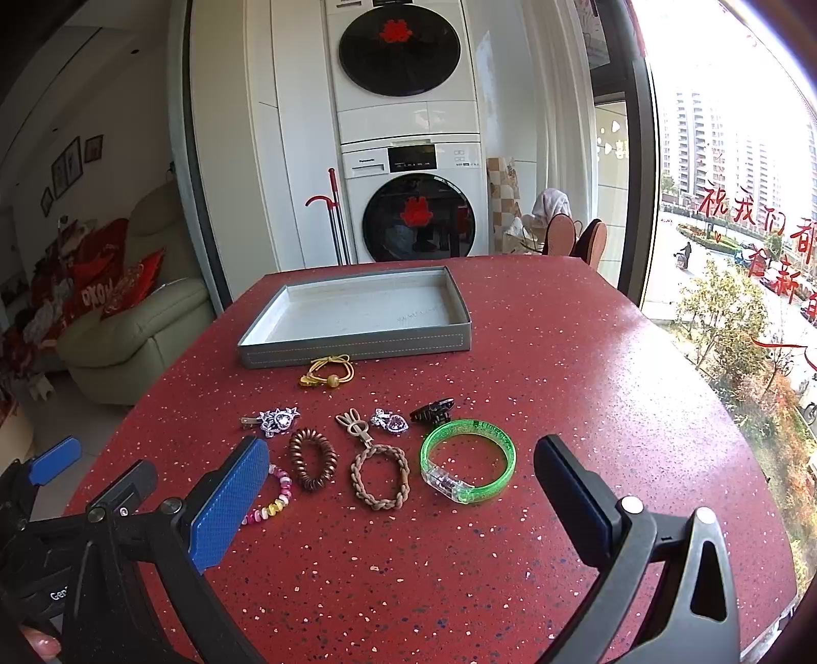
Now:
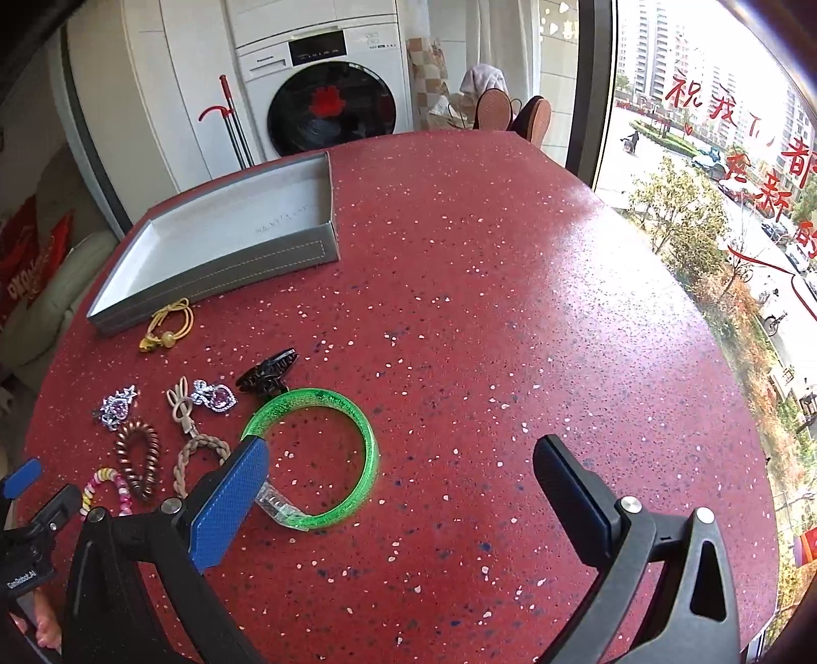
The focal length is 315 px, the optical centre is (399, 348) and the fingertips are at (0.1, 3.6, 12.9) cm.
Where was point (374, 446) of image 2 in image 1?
[513, 452]
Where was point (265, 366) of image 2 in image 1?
[435, 406]
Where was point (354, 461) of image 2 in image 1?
[496, 465]
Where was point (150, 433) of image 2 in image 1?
[324, 441]
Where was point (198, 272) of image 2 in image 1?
[353, 339]
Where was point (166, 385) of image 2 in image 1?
[333, 412]
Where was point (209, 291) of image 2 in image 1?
[364, 355]
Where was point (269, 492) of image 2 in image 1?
[442, 479]
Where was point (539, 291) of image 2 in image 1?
[600, 378]
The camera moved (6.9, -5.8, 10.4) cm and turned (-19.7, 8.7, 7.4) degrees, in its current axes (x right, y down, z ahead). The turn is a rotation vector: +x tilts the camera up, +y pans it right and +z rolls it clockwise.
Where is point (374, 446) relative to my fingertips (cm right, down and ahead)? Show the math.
Match in image 1: (513, 452)
Lens distortion: small
Corrected for the turn = (513, 452) rotated by (19.7, -8.7, -7.4) degrees = (462, 327)
Parallax in y = 327 - 446 = -119 px
Pixels from centre = 327 - 348 = -21 px
Depth = (focal length × move down - pixels from centre × move ahead) / parallax = (315 × (-5.8) - (-21) × 10.4) / (-119) = (-1827 - (-218.4)) / (-119) = -1608.6 / (-119) = 13.5 cm
Right of the camera = (x - centre x) × depth / focal length = (374 - 399) × 13.5 / 315 = -1.1 cm
Down from the camera = (y - centre y) × depth / focal length = (446 - 348) × 13.5 / 315 = 4.2 cm
From the fingertips = (right, down, depth) - fingertips = (-1.1, 4.2, 13.5) - (0.1, 3.6, 12.9) = (-1.2, 0.6, 0.6) cm
Is that point where the fingertips would close? yes
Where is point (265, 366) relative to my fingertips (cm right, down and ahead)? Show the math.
Match in image 1: (435, 406)
Lens distortion: too large to triangulate
Estimated depth ≈ 17.1 cm
Right of the camera ≈ -7.8 cm
Down from the camera ≈ 1.0 cm
From the fingertips = (right, down, depth) - fingertips = (-7.8, 1.0, 17.1) - (0.1, 3.6, 12.9) = (-7.9, -2.6, 4.2) cm
Is that point where the fingertips would close? no
